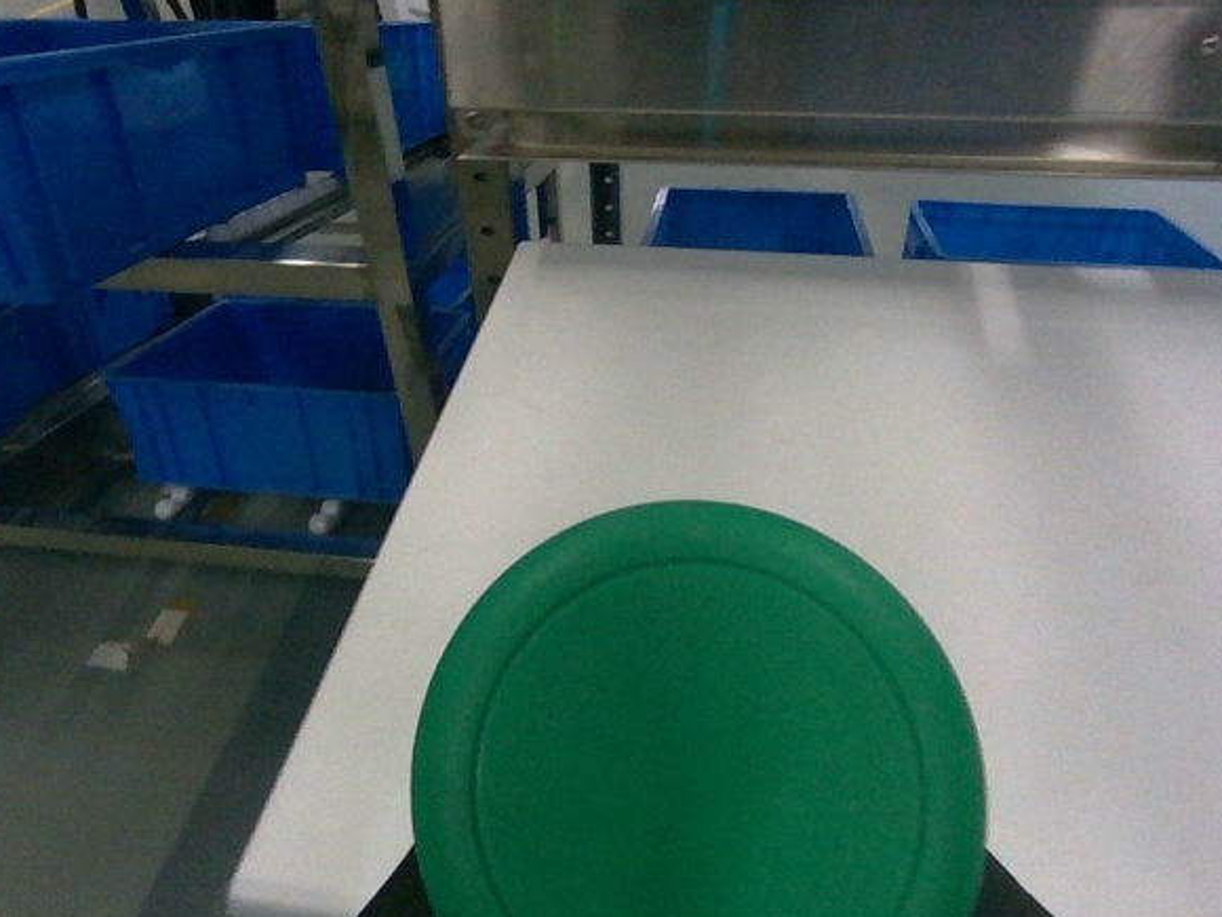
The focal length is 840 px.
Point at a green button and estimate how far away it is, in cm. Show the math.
Location: (700, 751)
Edge pixels: (414, 747), (978, 747)
Span in pixels = 978 - 414 = 564 px
True span: about 4.4 cm
Depth = focal length * true span / span in pixels = 840 * 4.4 / 564 = 6.6 cm
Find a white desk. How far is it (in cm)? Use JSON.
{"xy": [896, 384], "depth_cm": 50.5}
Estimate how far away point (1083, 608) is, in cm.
38.1
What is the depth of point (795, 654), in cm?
6.6
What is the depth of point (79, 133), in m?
0.669
